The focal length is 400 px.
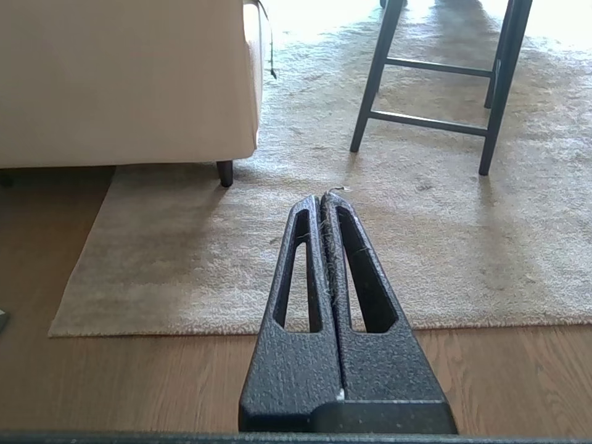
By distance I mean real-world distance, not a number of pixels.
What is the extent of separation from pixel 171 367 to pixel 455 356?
56.0 centimetres

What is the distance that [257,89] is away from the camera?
0.93m

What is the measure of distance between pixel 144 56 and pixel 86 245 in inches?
19.27

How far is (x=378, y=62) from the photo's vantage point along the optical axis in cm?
102.3

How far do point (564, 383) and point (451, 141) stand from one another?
732 millimetres

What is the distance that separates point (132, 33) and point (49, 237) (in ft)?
1.88

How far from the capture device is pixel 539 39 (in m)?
1.70

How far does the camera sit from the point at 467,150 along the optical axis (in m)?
1.21

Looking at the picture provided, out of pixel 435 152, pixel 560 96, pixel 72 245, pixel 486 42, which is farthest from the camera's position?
pixel 486 42

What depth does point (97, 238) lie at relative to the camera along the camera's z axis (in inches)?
38.96

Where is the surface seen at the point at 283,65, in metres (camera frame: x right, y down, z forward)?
(-0.049, -0.616, 1.569)

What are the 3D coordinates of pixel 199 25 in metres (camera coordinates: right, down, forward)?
(-0.180, -0.365, 0.735)

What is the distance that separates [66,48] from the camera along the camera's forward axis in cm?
75.3

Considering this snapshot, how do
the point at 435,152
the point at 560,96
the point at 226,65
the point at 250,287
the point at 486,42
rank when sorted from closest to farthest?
1. the point at 226,65
2. the point at 250,287
3. the point at 435,152
4. the point at 560,96
5. the point at 486,42

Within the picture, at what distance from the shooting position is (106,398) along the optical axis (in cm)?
74.2

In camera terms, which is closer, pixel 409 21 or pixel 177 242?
pixel 177 242

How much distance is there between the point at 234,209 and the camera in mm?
1050

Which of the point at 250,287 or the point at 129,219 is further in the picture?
the point at 129,219

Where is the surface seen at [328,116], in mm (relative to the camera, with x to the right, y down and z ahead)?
(106, -350, 1330)

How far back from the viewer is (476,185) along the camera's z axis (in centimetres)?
110.1

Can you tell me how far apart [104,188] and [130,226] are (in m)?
0.19

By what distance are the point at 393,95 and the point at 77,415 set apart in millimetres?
1299

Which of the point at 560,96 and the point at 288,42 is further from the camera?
the point at 288,42
